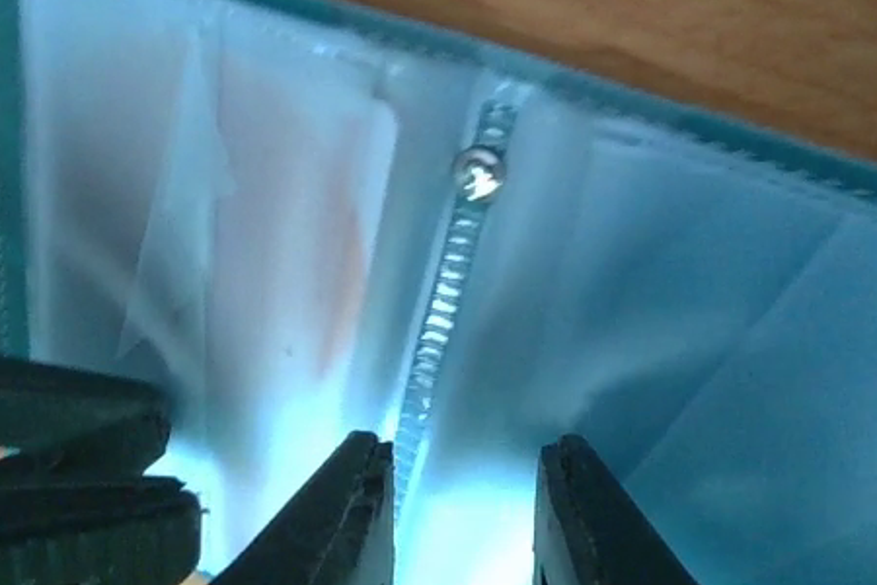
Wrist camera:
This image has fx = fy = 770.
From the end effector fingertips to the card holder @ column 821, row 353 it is 4.3 cm.
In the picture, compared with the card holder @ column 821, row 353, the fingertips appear lower.
